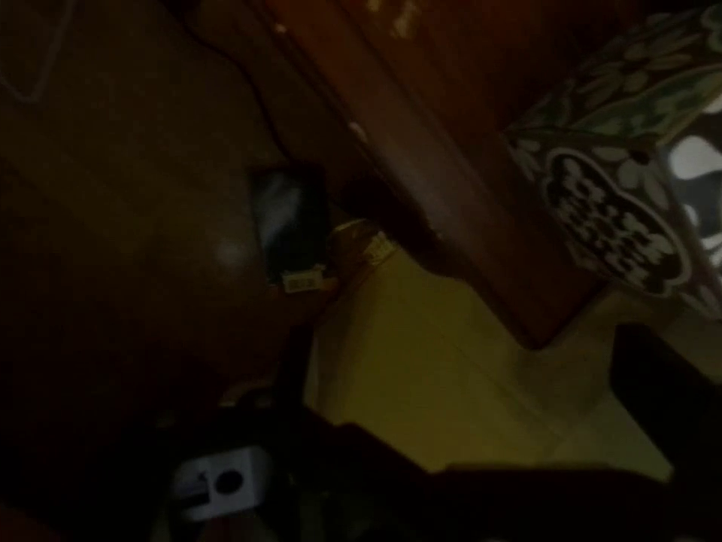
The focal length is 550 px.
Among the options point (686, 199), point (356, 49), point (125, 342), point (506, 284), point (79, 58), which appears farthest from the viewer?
point (125, 342)

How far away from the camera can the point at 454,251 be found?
1.183 feet

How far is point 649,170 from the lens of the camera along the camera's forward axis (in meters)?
0.233

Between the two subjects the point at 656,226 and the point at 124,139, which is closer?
the point at 656,226

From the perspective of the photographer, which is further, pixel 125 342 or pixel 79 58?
pixel 125 342

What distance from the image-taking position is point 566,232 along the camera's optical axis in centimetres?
35.9

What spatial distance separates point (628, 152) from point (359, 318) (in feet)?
1.852

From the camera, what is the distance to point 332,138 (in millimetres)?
840

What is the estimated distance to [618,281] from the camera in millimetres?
339

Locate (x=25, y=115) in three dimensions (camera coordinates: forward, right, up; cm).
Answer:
(73.3, -44.3, 20.5)

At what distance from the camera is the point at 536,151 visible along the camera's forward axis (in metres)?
0.317

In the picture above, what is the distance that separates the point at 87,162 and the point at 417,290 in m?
0.487

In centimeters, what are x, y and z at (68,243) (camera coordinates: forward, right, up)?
(78.9, -41.7, 3.9)

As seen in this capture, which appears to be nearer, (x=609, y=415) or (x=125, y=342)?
(x=609, y=415)

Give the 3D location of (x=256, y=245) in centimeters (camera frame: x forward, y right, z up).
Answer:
(85.2, -16.2, 4.0)

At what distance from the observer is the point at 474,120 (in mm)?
339

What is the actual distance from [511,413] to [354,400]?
0.231 metres

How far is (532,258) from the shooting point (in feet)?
1.230

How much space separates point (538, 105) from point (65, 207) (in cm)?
68.1

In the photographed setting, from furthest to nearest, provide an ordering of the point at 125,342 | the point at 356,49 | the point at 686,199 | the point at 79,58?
the point at 125,342 → the point at 79,58 → the point at 356,49 → the point at 686,199

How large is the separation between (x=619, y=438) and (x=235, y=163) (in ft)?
2.087

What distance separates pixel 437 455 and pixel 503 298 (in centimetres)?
16.9

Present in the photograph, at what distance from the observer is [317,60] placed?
0.300 metres
